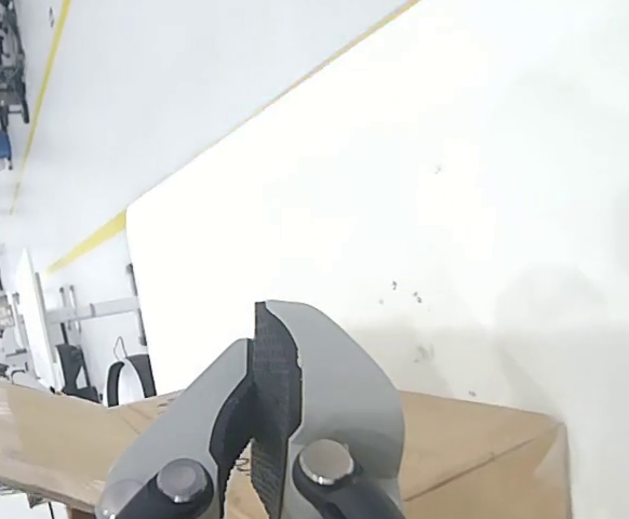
Looking at the point at 209,238 and the point at 159,131, the one further back is the point at 159,131.
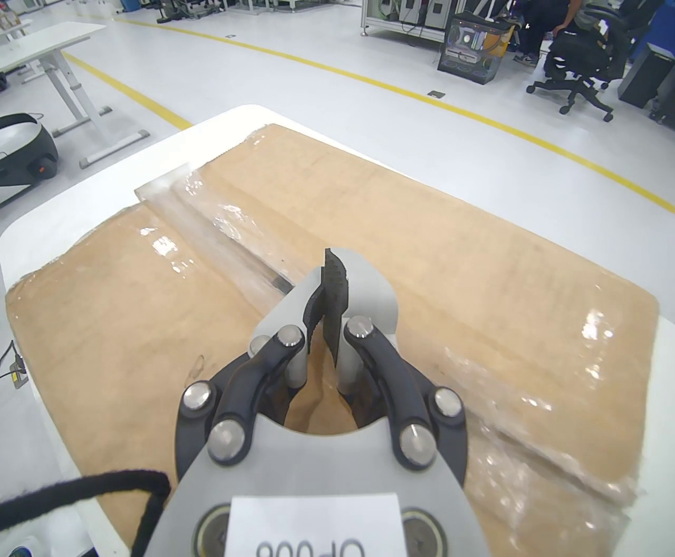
Looking at the point at 197,365 and the point at 110,202, the one further back is the point at 110,202.
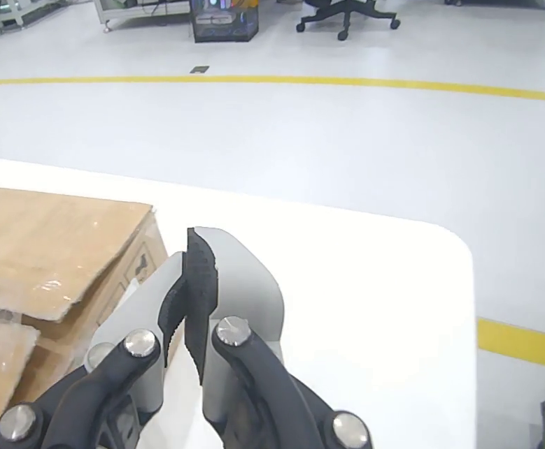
Looking at the point at 534,385 and the point at 388,84, the one further back is the point at 388,84.
